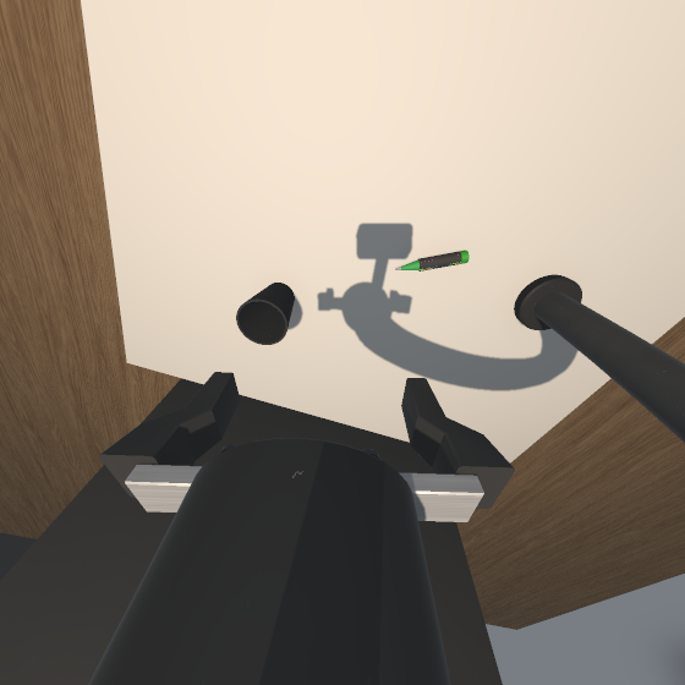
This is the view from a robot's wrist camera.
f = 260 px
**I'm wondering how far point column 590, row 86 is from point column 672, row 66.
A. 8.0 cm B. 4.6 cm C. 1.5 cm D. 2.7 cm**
A.

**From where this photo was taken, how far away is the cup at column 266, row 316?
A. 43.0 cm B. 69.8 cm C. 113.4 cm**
A.

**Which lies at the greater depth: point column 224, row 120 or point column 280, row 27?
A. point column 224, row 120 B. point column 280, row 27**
A.

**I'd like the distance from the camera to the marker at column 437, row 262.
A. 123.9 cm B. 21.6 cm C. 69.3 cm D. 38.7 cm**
D.

